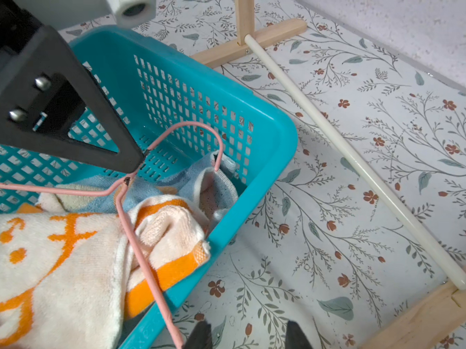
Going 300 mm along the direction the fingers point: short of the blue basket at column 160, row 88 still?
Nope
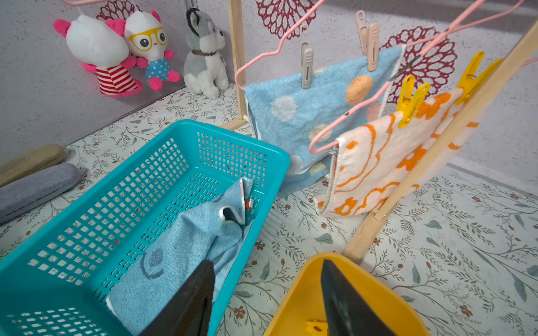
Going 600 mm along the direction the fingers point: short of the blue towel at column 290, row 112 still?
Nope
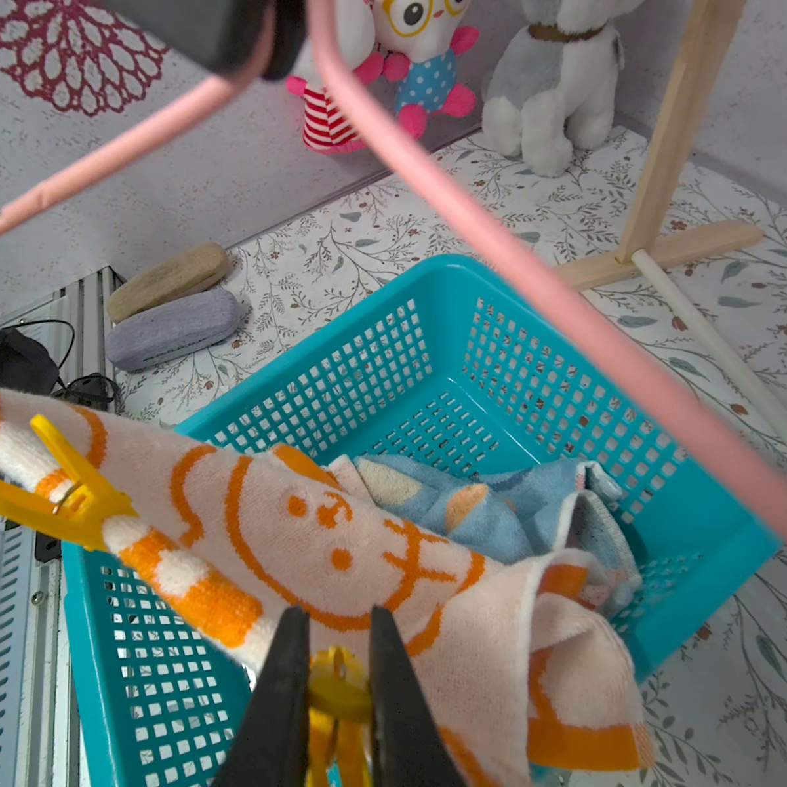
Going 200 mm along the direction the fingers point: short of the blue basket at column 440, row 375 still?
Yep
